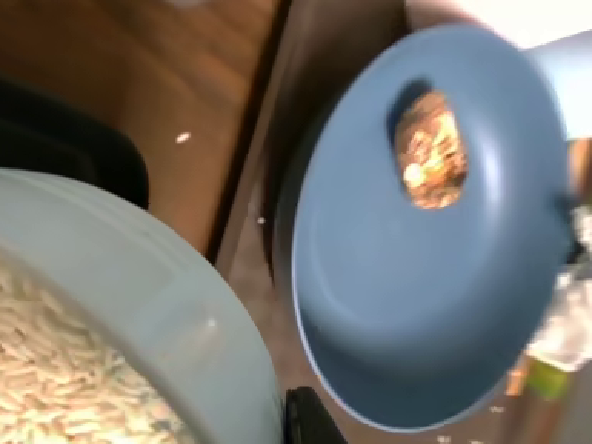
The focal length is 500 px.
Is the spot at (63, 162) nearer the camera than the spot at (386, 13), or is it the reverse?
The spot at (63, 162)

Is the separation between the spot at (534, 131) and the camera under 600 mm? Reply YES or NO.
YES

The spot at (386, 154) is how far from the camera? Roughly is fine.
Approx. 271 mm

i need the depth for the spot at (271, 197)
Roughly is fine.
Approx. 245 mm

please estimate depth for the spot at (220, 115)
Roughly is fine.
Approx. 227 mm

